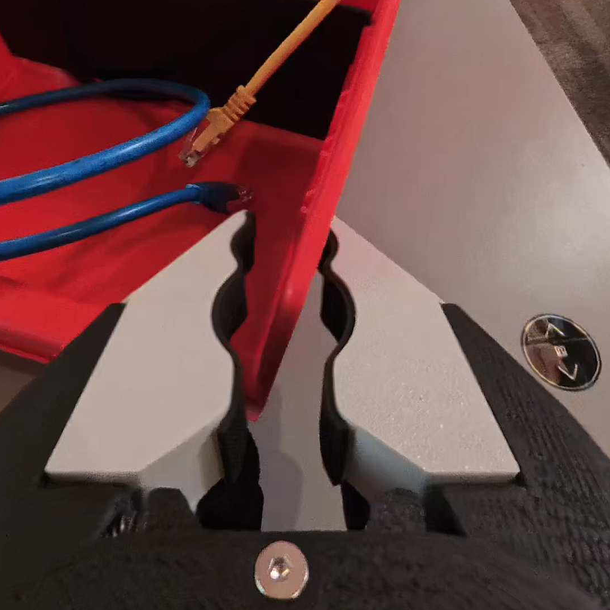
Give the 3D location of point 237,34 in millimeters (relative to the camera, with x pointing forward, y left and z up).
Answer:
(184, 30, 118)

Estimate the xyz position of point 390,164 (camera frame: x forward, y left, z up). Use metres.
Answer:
(0.244, -0.046, 0.078)

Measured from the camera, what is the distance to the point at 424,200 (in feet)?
0.78

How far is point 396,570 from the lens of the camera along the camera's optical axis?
54mm

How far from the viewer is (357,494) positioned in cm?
17.7

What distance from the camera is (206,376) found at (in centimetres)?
8.0

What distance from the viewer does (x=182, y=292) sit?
98mm

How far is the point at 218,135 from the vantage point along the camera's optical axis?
0.19 metres

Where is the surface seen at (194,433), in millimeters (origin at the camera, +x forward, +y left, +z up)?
(71, 17, -19)

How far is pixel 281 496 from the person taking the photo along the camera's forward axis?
0.577 feet

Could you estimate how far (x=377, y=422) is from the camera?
7.4cm

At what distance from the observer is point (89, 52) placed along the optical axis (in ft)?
0.70
